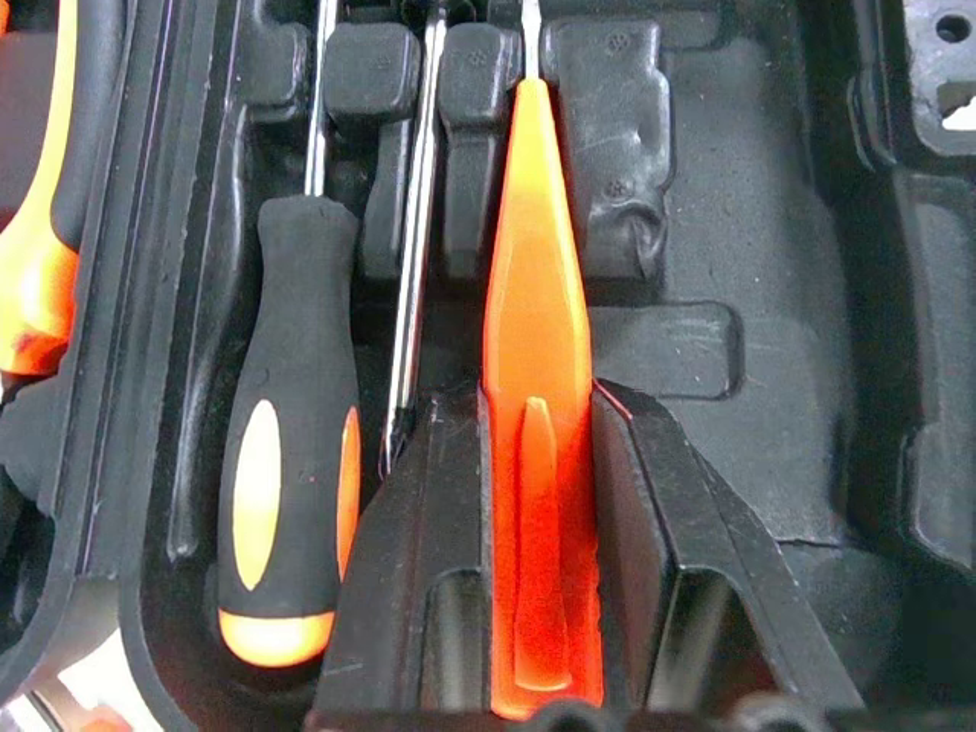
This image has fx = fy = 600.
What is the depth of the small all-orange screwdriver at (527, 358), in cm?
9.0
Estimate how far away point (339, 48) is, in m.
0.113
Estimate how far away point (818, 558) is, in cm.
10.6
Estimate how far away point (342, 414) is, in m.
0.104
